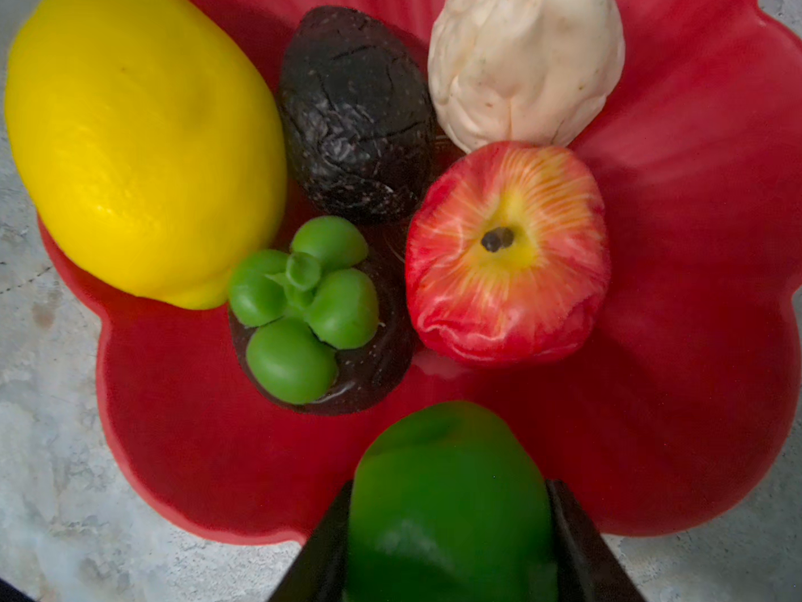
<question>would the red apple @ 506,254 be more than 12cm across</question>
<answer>Nope.</answer>
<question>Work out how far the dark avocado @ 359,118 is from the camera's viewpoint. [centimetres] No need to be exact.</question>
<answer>Approximately 12cm.</answer>
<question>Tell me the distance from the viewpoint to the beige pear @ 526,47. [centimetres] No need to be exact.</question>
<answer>Approximately 10cm.</answer>
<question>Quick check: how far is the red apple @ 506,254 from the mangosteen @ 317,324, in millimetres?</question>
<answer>Approximately 54mm.</answer>
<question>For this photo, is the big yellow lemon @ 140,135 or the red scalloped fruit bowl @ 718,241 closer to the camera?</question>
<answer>The big yellow lemon.</answer>
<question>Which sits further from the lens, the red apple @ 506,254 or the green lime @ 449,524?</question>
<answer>The red apple.</answer>
